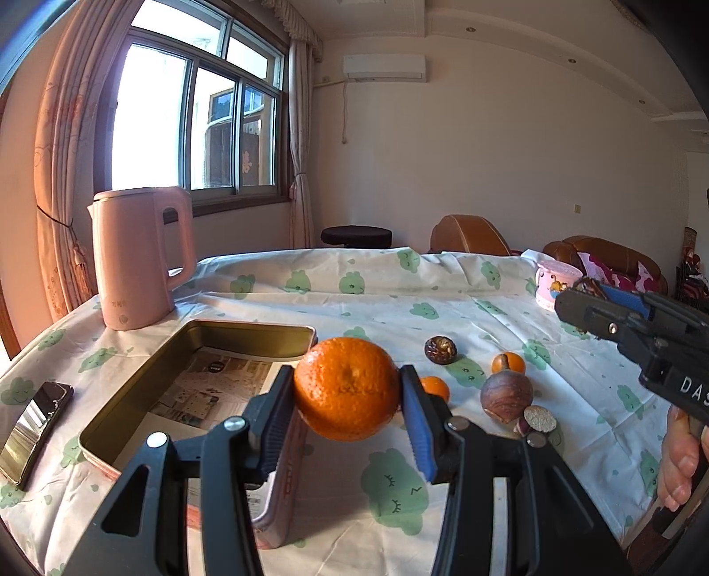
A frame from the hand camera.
In the camera's image, would moving the pink kettle located at (142, 257) straight to the left head it toward the brown-purple fruit located at (506, 397)?
=> No.
Is it true that the part of the open gold tin box located at (146, 390) is anywhere but the left half of the image?
=> No.
Does reaching the brown-purple fruit located at (506, 397) with the camera take a longer move than reaching the pink kettle located at (142, 257)?
=> No.
Once the image is turned upside down by a half-turn rotation, is the pink kettle located at (142, 257) on the left or right of the large orange located at (346, 390)?
=> Right.
To bring the large orange located at (346, 390) into the middle of the view after focusing on the brown-purple fruit located at (506, 397), should I tell the operator to pan right or left?
=> Left.
